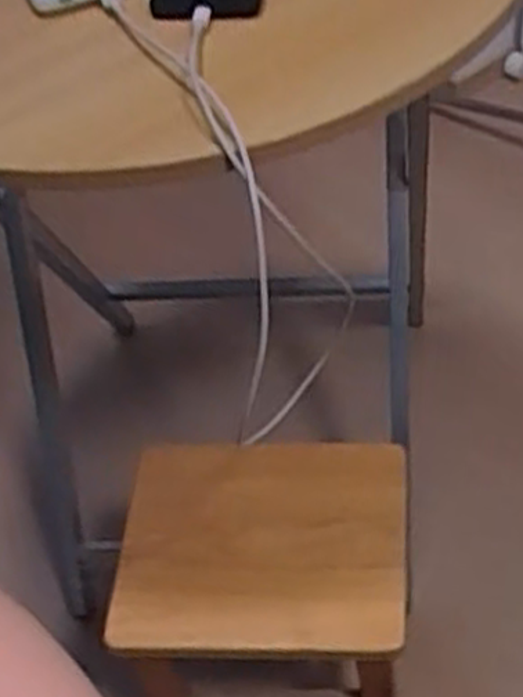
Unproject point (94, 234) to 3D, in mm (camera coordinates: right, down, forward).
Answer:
(-204, -136, 1329)

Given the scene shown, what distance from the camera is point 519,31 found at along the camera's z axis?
78.43 inches

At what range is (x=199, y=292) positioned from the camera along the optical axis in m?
1.534

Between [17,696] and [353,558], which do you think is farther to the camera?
[353,558]

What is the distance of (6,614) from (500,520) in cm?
91.5

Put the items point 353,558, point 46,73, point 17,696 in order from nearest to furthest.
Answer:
1. point 17,696
2. point 46,73
3. point 353,558

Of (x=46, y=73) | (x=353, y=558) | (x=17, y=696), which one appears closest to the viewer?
(x=17, y=696)

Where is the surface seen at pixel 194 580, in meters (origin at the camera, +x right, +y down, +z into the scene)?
(-0.061, 0.211, 0.913)

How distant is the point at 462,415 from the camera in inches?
52.25

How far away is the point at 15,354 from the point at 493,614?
2.326ft

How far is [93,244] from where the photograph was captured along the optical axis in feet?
4.453

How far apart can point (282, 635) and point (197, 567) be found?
0.358 feet

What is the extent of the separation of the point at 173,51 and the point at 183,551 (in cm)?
43.8

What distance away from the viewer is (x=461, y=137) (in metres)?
1.930

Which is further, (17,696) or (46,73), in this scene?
(46,73)

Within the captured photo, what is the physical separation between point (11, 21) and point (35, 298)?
46.3 centimetres

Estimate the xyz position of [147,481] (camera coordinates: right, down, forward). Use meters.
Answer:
(-0.109, 0.129, 0.981)

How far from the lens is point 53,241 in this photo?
126.3 centimetres

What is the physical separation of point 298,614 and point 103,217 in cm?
61.8

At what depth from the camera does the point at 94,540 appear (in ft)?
4.028

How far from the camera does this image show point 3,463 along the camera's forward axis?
1.384m

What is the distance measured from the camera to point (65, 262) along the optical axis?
1330 mm
